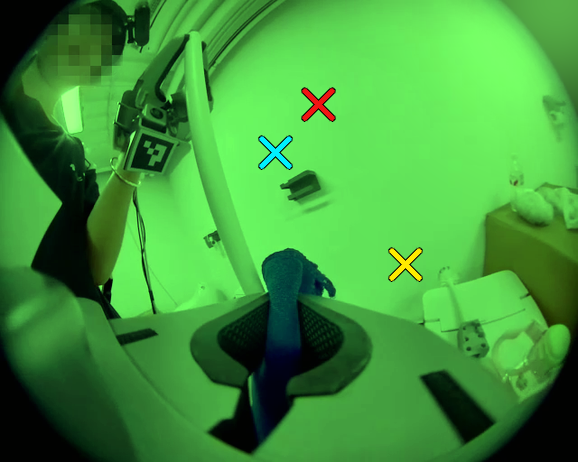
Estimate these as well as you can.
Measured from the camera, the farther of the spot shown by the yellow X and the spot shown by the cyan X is the spot shown by the cyan X.
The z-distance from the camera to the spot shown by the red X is 54.5 cm.
